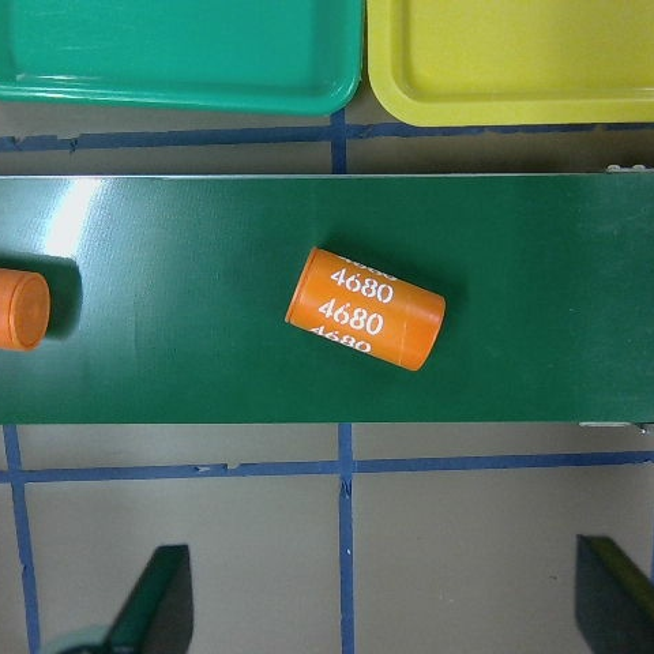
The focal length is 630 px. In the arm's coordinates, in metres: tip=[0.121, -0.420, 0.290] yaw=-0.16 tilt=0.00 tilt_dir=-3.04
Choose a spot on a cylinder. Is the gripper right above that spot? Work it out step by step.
Cylinder: at (376, 314)
Where the gripper would land: (354, 380)
Gap right in the picture ≈ 0.012 m
Gap up in the picture ≈ 0.044 m
Picture right, in the arm's axes = (cos(yaw), sin(yaw)) = (cos(-0.16), sin(-0.16)) = (0.987, -0.159)
Picture up, in the arm's axes = (-sin(yaw), cos(yaw)) = (0.159, 0.987)
Move = gap right × picture right + gap up × picture up = 0.012 × (0.987, -0.159) + 0.044 × (0.159, 0.987) = (0.019, 0.042) m
Goal = tip + move = (0.121, -0.420) + (0.019, 0.042) = (0.140, -0.378) m
Distance to move = √(0.019² + 0.042²) = 0.046 m
Lined up (within 0.02 m)? 0.046 ≥ 0.02, so no
